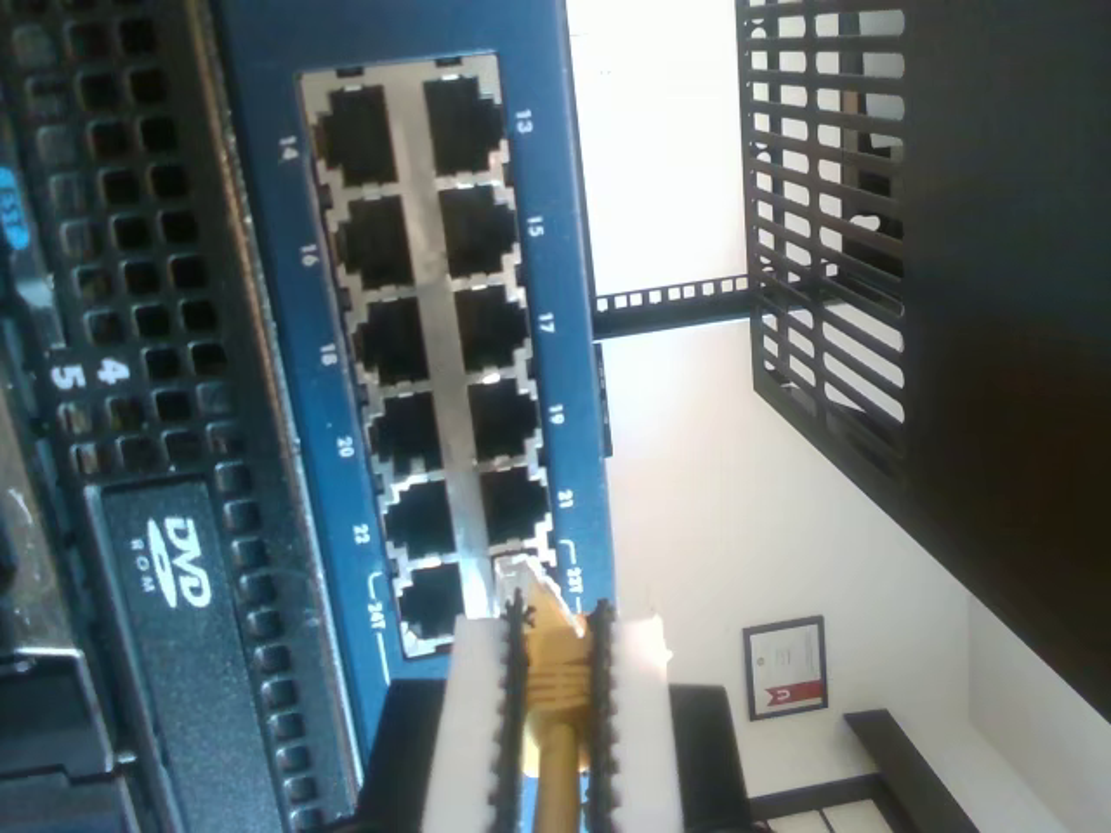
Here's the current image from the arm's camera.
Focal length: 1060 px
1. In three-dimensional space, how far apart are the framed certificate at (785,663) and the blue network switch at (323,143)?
Best guess: 3159 mm.
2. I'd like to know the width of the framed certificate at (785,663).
About 235 mm across.
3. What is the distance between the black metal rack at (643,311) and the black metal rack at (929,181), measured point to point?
525 mm
